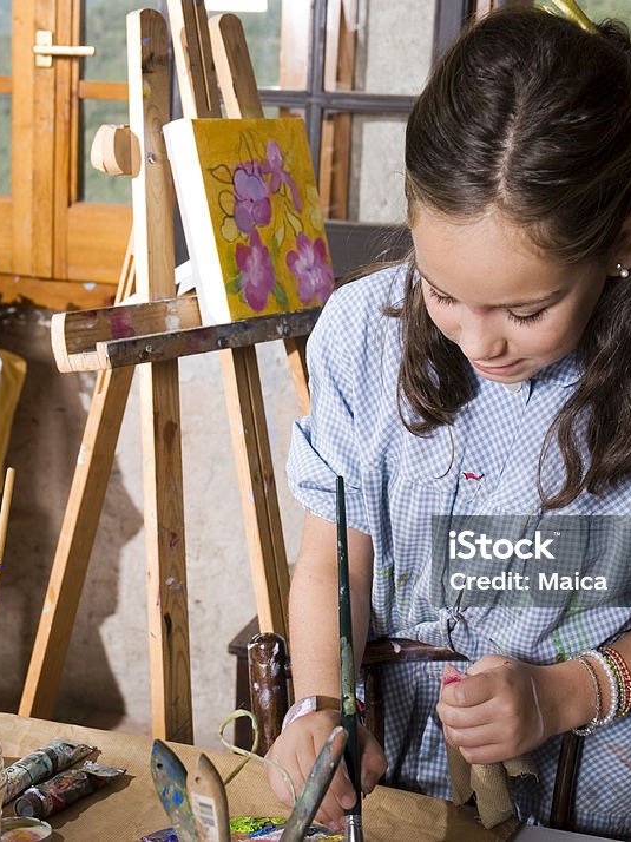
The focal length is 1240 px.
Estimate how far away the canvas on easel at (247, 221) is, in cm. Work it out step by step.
Endpoints: (226, 117), (267, 316)
True span ≈ 33.0 cm
Span in pixels = √((267 − 226)² + (316 − 117)²) = 203 px
Depth = focal length × true span ÷ span in pixels = 1240 × 33.0 ÷ 203 = 201.6 cm
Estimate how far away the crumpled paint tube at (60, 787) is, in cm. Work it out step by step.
Endpoints: (17, 816), (108, 765)
True span ≈ 9.9 cm
Span in pixels = √((108 − 17)² + (816 − 765)²) = 104 px
Depth = focal length × true span ÷ span in pixels = 1240 × 9.9 ÷ 104 = 118.0 cm
